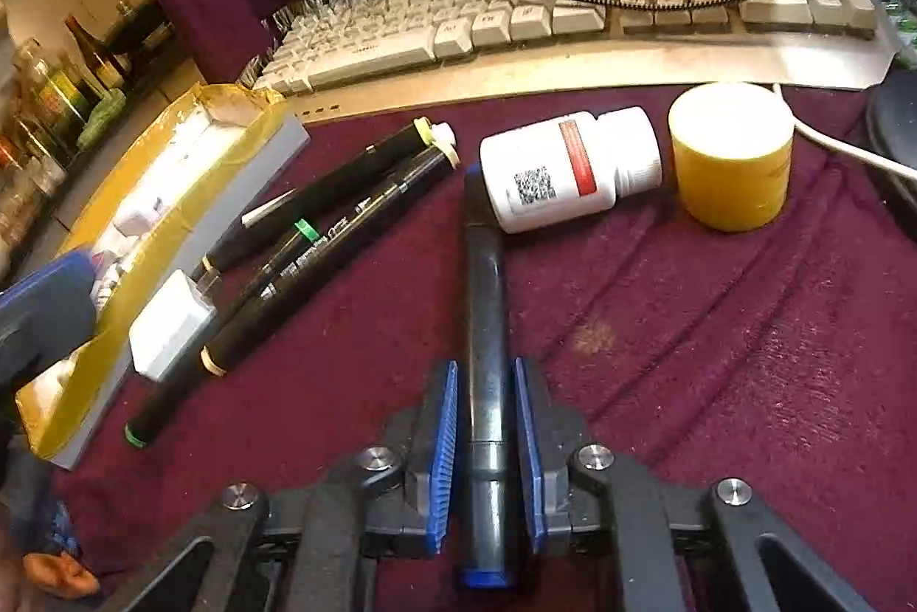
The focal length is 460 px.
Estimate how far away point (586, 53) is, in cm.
21.0
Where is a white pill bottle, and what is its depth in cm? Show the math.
Position in the image: (569, 166)
Opposite edges: (486, 188), (657, 143)
Size in the image = sqrt((657 - 486)^2 + (188 - 143)^2) = 177 px
Physical size: about 5.7 cm
Depth = focal length * physical size / size in the image = 460 * 5.7 / 177 = 14.8 cm
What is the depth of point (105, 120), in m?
0.726
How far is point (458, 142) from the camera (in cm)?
21.0
